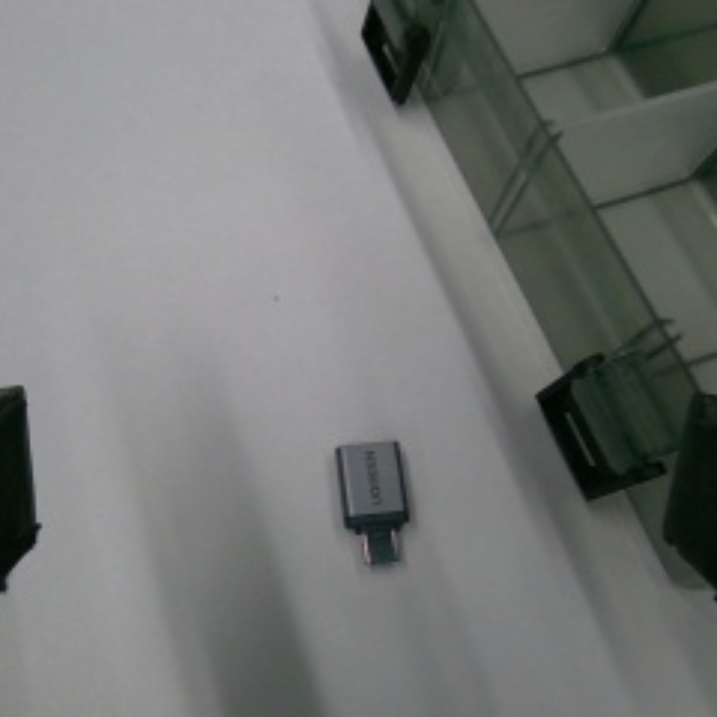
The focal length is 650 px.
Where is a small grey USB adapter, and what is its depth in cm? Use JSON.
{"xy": [368, 461], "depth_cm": 14.7}
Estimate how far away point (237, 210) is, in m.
0.179
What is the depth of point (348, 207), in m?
0.179
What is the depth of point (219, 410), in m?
0.158
